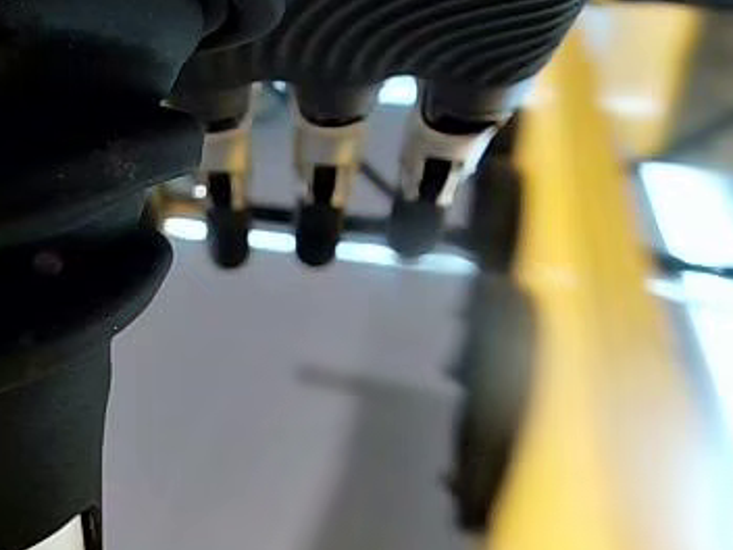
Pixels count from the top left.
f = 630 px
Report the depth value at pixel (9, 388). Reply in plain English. The distance from the camera to pixel (9, 388) is 58 millimeters.
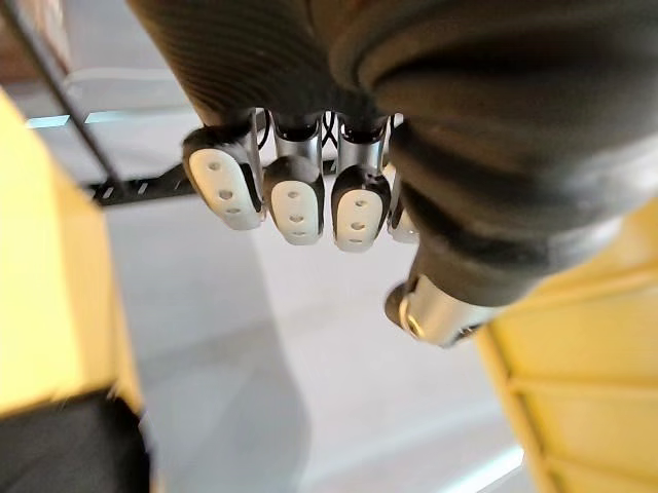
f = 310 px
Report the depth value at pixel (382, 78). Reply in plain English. The distance from the camera to pixel (382, 78) is 61 millimeters.
